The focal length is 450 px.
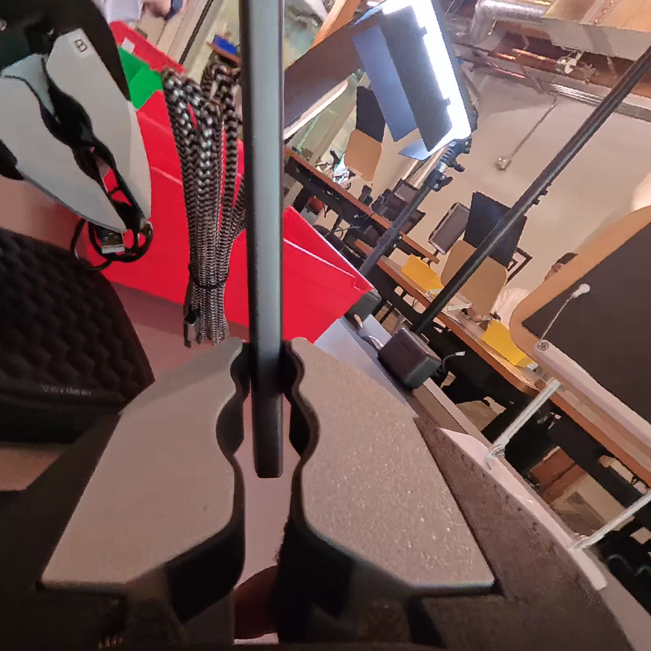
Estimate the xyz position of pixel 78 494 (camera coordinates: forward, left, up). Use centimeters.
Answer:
(6.9, 4.2, -2.9)

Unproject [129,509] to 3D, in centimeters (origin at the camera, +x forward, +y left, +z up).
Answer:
(6.8, 3.2, -3.0)

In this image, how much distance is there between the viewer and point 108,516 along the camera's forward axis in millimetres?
66

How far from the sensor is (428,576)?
6.4 cm

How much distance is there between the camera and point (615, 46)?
3641 mm

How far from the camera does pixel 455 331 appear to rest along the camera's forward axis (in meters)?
1.99

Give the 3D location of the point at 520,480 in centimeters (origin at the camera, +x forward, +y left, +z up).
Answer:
(65.2, -26.8, -22.2)

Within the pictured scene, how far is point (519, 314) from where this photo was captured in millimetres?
612

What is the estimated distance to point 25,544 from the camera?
0.06 m

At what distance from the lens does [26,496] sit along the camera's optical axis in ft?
0.22

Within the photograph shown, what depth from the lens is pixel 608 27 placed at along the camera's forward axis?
351.7cm

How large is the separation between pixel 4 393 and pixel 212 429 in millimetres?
152

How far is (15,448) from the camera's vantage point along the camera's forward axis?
182mm

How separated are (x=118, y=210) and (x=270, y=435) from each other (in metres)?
0.16

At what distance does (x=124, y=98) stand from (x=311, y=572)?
24.1 centimetres
